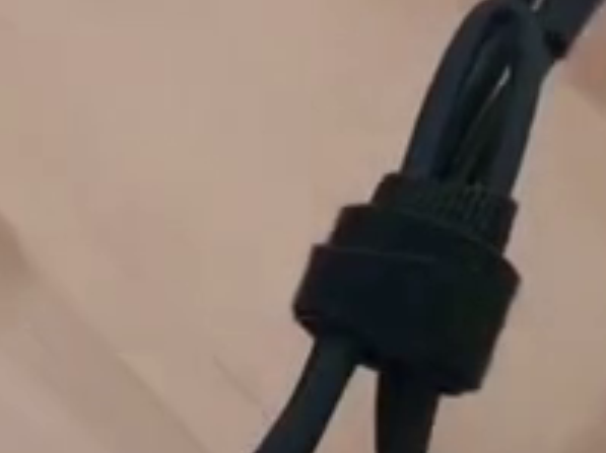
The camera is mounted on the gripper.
How far is the surface at (44, 83) from me, looking through this camera? Use a full sentence.
From the lens, the surface at (44, 83) is about 22.9 centimetres away.
How far is the surface at (558, 68) from me, looking through this camera? Use a full sentence.
From the lens, the surface at (558, 68) is about 22.4 centimetres away.
How far is the surface at (89, 272) from me, looking through this camera? Use a full sentence.
From the lens, the surface at (89, 272) is about 21.6 centimetres away.
How far is the surface at (159, 314) from me, looking through this camera? Use a full sentence.
From the lens, the surface at (159, 314) is about 21.2 centimetres away.
How far is the surface at (570, 159) from me, looking through this camera? Use a full sentence.
From the lens, the surface at (570, 159) is about 21.8 centimetres away.
How far is the surface at (476, 196) from me, looking through this camera? Use a full sentence.
From the lens, the surface at (476, 196) is about 10.7 centimetres away.
Report the depth value at the surface at (333, 180). Use a full sentence.
Relative to the camera, the surface at (333, 180) sits at a depth of 21.9 centimetres.
What distance separates the surface at (44, 83) from the surface at (476, 196)? Use a full sentence.
The distance of the surface at (44, 83) from the surface at (476, 196) is about 14.7 centimetres.
